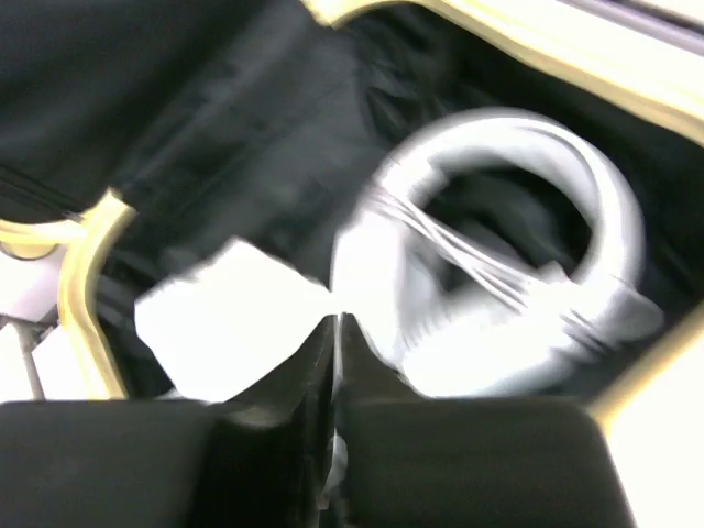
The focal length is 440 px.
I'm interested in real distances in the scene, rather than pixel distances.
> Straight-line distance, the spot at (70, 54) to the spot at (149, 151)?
They're about 9.3 cm apart.
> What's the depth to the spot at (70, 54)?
Its depth is about 35.1 cm.
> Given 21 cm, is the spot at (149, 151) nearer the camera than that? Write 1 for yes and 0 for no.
0
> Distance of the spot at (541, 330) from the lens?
The depth is 25.1 cm.
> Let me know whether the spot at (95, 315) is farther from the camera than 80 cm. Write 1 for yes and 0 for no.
0
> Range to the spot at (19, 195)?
The spot at (19, 195) sits about 38.7 cm away.
